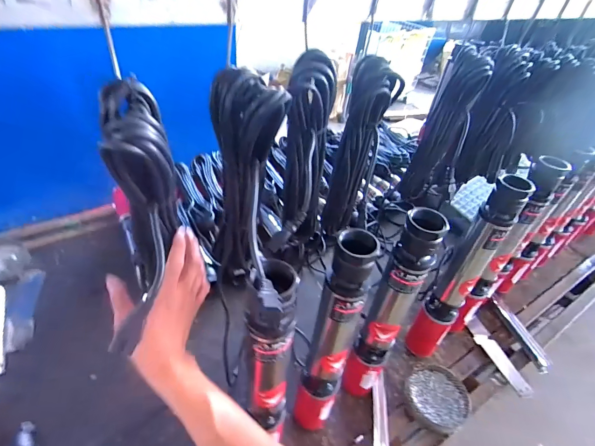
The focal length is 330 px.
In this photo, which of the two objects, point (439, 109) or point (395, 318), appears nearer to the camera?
point (395, 318)

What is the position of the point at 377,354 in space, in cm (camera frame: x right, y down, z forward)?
(16.6, 27.2, 68.4)

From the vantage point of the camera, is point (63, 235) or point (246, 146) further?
point (63, 235)

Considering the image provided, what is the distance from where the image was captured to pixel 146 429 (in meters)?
0.714

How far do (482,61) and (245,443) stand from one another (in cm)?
68.6

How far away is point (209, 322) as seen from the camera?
0.880 metres

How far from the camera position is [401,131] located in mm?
2014

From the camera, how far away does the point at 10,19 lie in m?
0.275

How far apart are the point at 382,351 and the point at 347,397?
21.8 centimetres

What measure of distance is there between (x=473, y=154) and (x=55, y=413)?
117.6 cm

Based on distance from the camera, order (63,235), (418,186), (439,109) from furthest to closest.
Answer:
(63,235), (418,186), (439,109)

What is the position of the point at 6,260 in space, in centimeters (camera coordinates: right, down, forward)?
(-85.0, 10.8, 96.2)

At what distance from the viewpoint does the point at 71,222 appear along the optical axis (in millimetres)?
1136

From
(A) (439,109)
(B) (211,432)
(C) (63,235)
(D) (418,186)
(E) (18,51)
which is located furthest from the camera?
(E) (18,51)

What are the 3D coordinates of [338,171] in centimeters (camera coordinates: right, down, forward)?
(7.3, -9.0, 58.0)

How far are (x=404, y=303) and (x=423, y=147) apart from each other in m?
0.358

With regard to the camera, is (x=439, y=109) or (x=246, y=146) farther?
(x=439, y=109)

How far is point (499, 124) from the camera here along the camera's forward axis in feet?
2.716

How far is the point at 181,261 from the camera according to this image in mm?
422

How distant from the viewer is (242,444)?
1.177ft

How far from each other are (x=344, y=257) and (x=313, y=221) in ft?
0.677

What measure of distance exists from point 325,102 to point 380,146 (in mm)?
1219

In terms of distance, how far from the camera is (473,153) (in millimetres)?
884
